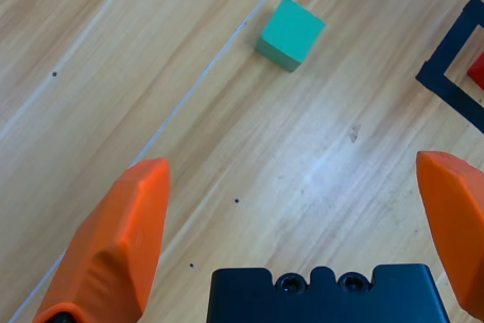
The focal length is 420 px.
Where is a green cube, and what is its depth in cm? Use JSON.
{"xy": [292, 32], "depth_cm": 33.3}
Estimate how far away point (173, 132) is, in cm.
35.9
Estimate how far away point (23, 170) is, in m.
0.342
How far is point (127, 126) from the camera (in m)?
0.354
